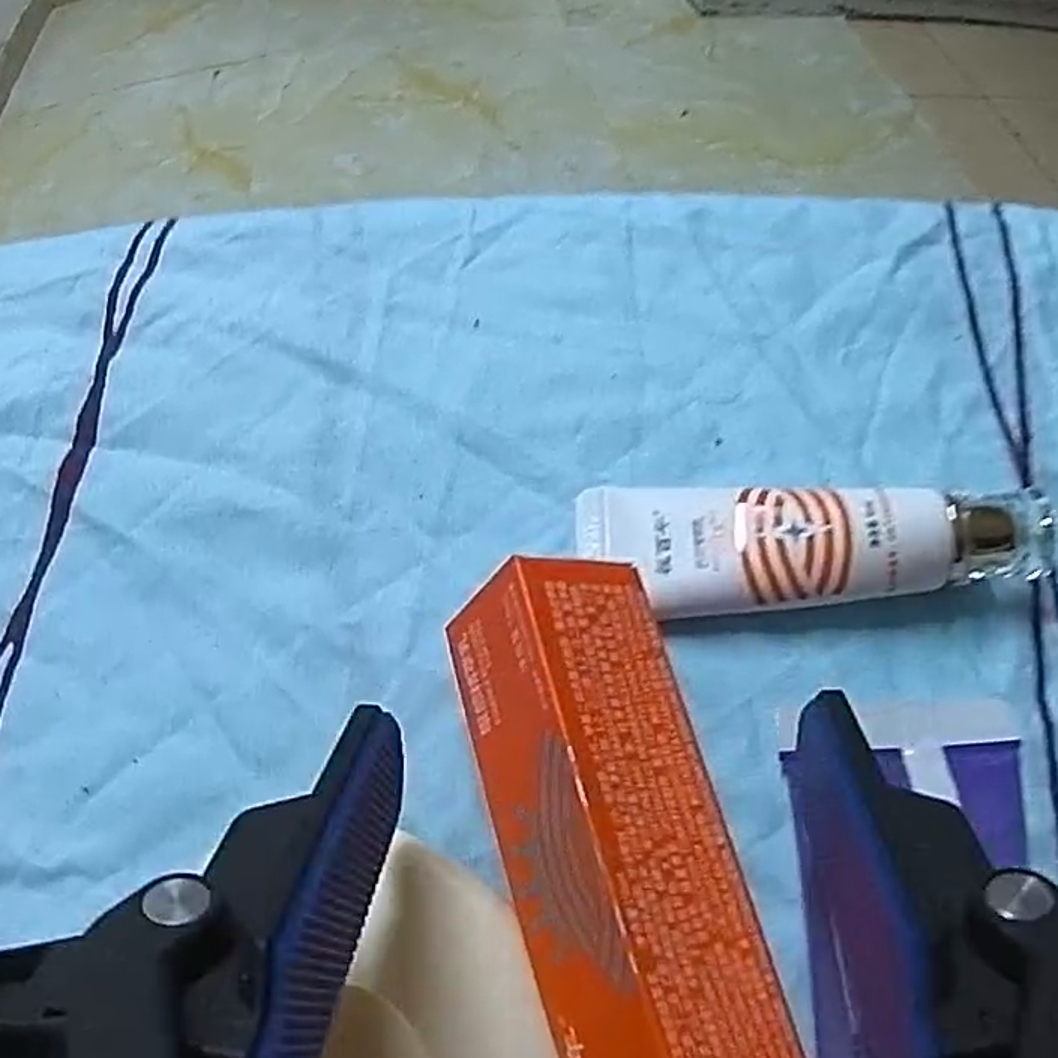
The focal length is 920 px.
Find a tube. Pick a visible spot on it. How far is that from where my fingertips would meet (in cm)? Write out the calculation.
Where the fingertips would meet: pixel (590, 736), depth ≈ 13.1 cm
Tube: pixel (707, 553), depth ≈ 16.2 cm
Ahead = object depth - fingertip depth = 16.2 - 13.1 = 3.1 cm
Right of the fingertips ≈ 2.1 cm
Down from the fingertips ≈ -2.5 cm
Distance = √(ahead² + right² + down²) = √(3.1² + 2.1² + (-2.5)²) = 4.5 cm
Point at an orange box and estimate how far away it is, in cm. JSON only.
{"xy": [658, 980], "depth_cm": 10.3}
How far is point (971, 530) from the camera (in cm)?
15.7
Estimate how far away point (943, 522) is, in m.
0.16
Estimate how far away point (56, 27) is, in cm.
169.5
